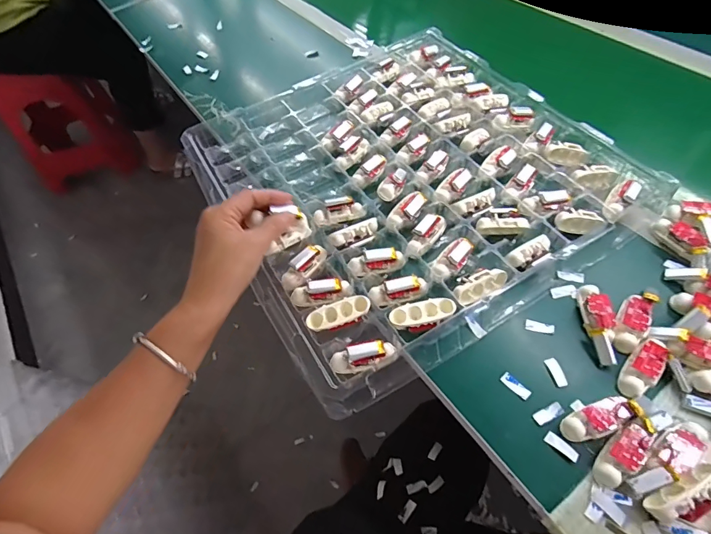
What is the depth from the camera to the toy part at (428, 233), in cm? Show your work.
Edges: (441, 215), (407, 256)
Physical size parallel to the image plane ≈ 6.0 cm
Size in the image = sqrt((441 - 407)^2 + (256 - 215)^2) = 53 px
Focal length ≈ 400 px
Depth = focal length * physical size / size in the image = 400 * 6.0 / 53 = 45.3 cm
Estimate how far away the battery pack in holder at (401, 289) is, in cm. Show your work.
Edges: (369, 298), (427, 283)
Physical size parallel to the image plane ≈ 6.3 cm
Size in the image = sqrt((427 - 369)^2 + (298 - 283)^2) = 60 px
Depth = focal length * physical size / size in the image = 400 * 6.3 / 60 = 42.0 cm
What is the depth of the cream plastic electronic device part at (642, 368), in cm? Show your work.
Edges: (661, 341), (625, 396)
Physical size parallel to the image plane ≈ 6.0 cm
Size in the image = sqrt((661 - 625)^2 + (396 - 341)^2) = 66 px
Depth = focal length * physical size / size in the image = 400 * 6.0 / 66 = 36.4 cm
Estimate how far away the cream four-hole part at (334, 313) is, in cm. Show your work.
Edges: (305, 323), (371, 304)
Physical size parallel to the image plane ≈ 6.9 cm
Size in the image = sqrt((371 - 305)^2 + (323 - 304)^2) = 69 px
Depth = focal length * physical size / size in the image = 400 * 6.9 / 69 = 40.0 cm
